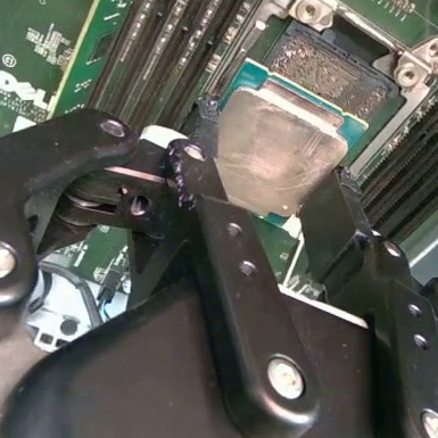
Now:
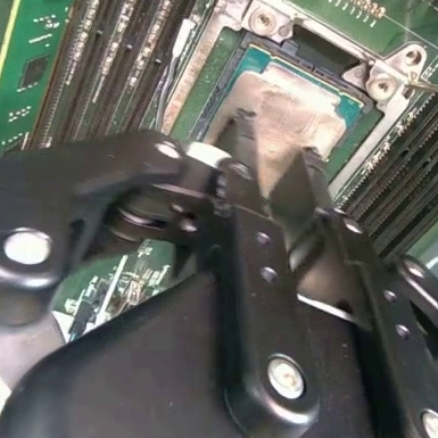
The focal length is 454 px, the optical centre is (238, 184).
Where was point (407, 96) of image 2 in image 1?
[429, 84]
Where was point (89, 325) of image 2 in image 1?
[116, 295]
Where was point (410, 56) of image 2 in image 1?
[433, 48]
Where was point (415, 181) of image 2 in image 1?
[430, 163]
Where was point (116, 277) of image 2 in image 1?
hidden
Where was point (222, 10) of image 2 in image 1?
out of view
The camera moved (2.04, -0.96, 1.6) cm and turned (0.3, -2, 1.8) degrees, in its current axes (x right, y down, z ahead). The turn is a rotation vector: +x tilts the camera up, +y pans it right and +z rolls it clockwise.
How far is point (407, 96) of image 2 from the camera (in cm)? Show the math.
Match in image 1: (429, 84)
Lens distortion: small
Without the rotation = (429, 84) rotated by (-0.3, 2, -1.8) degrees = (444, 79)
Shift in x = 444 - 407 = 37 px
Pixels from centre = 444 - 238 = 206 px
Depth = (focal length · move right - pixels from centre · move ahead) / shift = (454 · 2.04 - 206 · 1.6) / 37 = (926.16 - 329.6) / 37 = 596.56 / 37 = 16.1 cm
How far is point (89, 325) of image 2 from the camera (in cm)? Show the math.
Match in image 1: (116, 295)
Lens distortion: small
Without the rotation = (116, 295) rotated by (-0.3, 2, -1.8) degrees = (136, 300)
Shift in x = 136 - 89 = 47 px
Pixels from centre = 136 - 238 = -102 px
Depth = (focal length · move right - pixels from centre · move ahead) / shift = (454 · 2.04 - (-102) · 1.6) / 47 = (926.16 - (-163.2)) / 47 = 1089.36 / 47 = 23.2 cm
